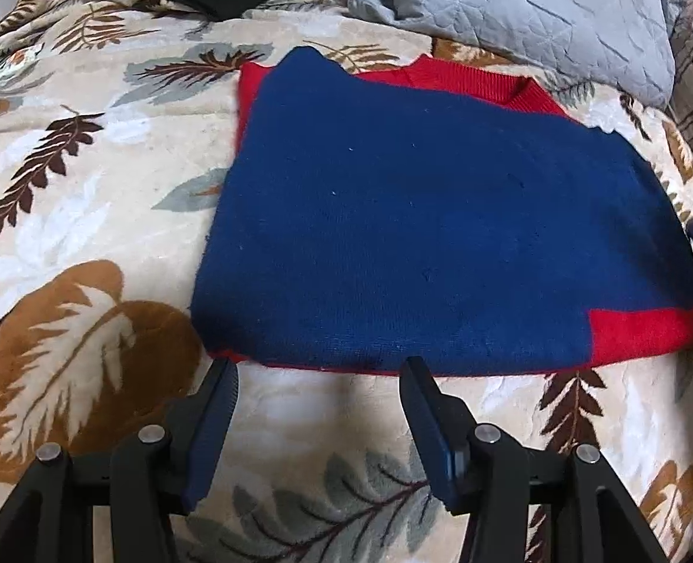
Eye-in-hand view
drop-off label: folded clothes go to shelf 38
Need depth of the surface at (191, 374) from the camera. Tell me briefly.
Depth: 15.2 centimetres.
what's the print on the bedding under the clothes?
It has a leaf print.
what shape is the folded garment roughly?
It's roughly a rectangle, with uneven edges.
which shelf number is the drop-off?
Shelf 38
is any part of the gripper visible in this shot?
Yes, black gripper fingers show at the bottom of the frame.
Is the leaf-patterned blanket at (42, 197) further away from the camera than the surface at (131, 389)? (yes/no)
yes
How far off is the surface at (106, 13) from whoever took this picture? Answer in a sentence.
It's 32.1 centimetres away.
